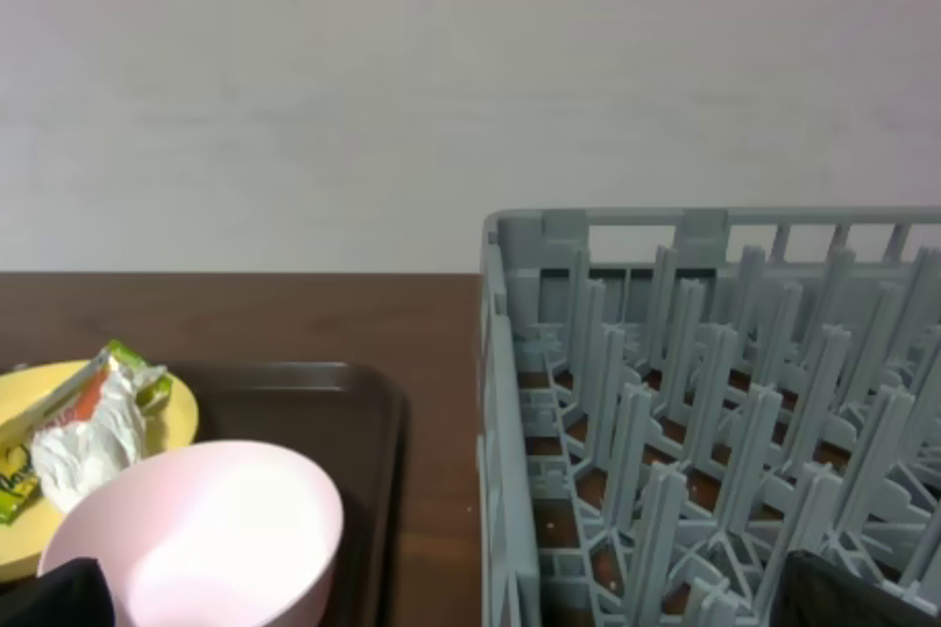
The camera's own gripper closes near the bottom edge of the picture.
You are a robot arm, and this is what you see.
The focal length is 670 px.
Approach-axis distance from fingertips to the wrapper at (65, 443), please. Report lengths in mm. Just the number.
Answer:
227
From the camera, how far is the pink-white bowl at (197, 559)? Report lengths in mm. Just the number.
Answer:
308
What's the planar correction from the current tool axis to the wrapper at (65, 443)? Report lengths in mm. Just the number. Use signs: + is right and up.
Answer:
-191, -108
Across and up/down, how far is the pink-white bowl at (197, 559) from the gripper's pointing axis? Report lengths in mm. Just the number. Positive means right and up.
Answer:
-107, -136
